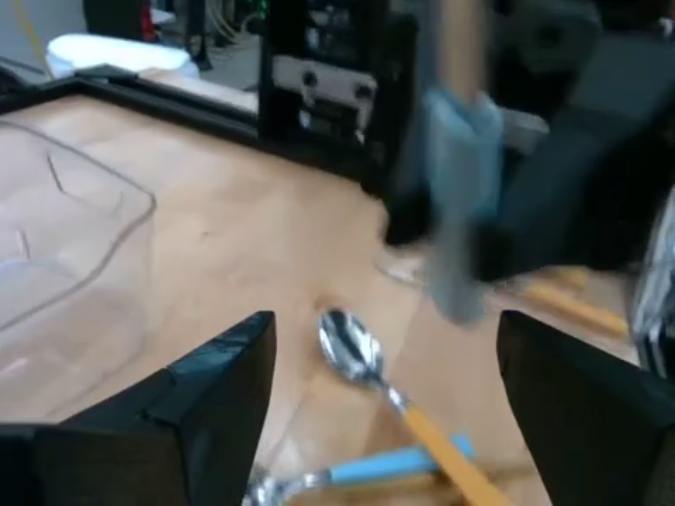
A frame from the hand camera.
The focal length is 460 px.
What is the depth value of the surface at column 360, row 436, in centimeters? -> Close to 27.4 cm.
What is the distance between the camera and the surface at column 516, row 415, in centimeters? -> About 9.6 cm from the camera.
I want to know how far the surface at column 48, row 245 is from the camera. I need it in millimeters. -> Around 375 mm.
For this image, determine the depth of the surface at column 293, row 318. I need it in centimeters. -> Estimated at 34.9 cm.
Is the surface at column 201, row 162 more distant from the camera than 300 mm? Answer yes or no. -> yes
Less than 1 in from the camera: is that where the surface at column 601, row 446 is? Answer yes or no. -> no
